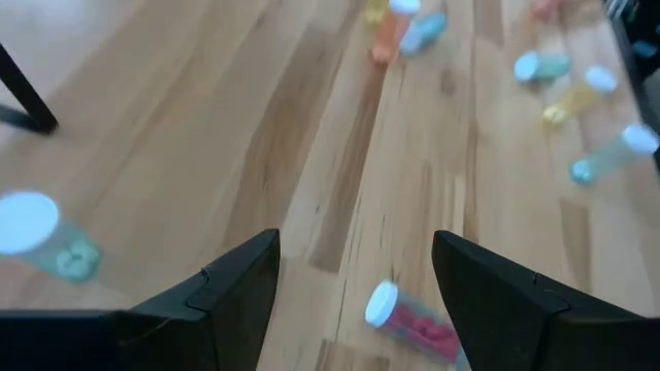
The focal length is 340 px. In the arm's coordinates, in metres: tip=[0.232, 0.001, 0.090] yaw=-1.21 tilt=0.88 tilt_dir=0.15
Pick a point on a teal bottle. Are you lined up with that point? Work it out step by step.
Teal bottle: at (43, 239)
Going straight down, the gripper lands at: (304, 305)
Error right in the picture ≈ -0.120 m
Error up in the picture ≈ 0.011 m
Picture right, in the arm's axes = (cos(yaw), sin(yaw)) = (cos(-1.21), sin(-1.21)) = (0.353, -0.936)
Picture up, in the arm's axes = (-sin(yaw), cos(yaw)) = (0.936, 0.353)
Move = error right × picture right + error up × picture up = -0.120 × (0.353, -0.936) + 0.011 × (0.936, 0.353) = (-0.032, 0.116) m
Target = tip + move = (0.232, 0.001) + (-0.032, 0.116) = (0.200, 0.117) m
Length of the move = √((-0.032)² + 0.116²) = 0.120 m
Lined up (within 0.02 m)? 0.120 ≥ 0.02, so no
